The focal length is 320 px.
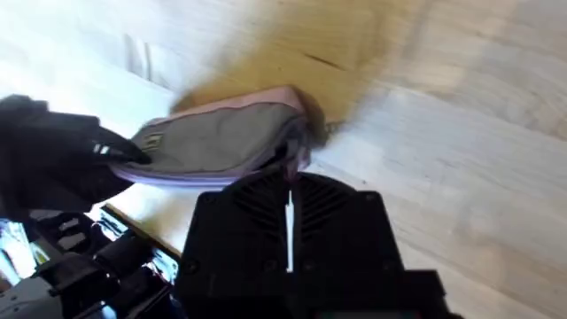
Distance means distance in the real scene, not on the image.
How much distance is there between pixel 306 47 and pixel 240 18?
72mm

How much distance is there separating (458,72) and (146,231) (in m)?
0.525

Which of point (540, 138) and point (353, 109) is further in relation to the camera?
point (353, 109)

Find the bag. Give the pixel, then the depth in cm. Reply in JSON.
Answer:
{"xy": [221, 141], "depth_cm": 29.0}

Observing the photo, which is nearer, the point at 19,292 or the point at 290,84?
the point at 290,84

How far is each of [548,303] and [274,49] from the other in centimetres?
31.0

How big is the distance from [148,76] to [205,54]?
4.07 inches

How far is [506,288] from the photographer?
271mm

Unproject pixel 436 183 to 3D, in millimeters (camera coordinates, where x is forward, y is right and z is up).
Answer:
(267, 123, -24)

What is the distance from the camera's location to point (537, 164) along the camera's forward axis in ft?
0.740

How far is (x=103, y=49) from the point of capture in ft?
1.371

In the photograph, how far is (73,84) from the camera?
19.20 inches

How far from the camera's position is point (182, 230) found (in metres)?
0.497

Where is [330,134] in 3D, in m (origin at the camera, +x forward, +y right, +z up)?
(0.299, 0.039, 0.019)

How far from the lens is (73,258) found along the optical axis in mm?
492

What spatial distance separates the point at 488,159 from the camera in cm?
24.0

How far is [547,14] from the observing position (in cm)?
19.4

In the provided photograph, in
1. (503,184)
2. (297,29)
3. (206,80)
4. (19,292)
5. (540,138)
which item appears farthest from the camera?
(19,292)
